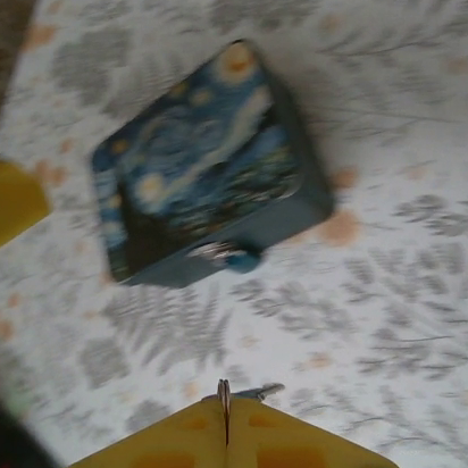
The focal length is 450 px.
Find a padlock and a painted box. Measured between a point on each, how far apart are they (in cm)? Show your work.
Padlock: pixel (240, 259), depth: about 34.3 cm
Painted box: pixel (195, 164), depth: about 31.7 cm
Offset across the image: about 7.6 cm
Depth offset = 34.3 - 31.7 = 2.6 cm
Total distance = sqrt(offset across the image^2 + depth offset^2) = sqrt(7.6^2 + 2.6^2) = 8.0 cm
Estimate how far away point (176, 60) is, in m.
0.452
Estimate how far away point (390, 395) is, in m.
0.290
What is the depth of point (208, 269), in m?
0.369
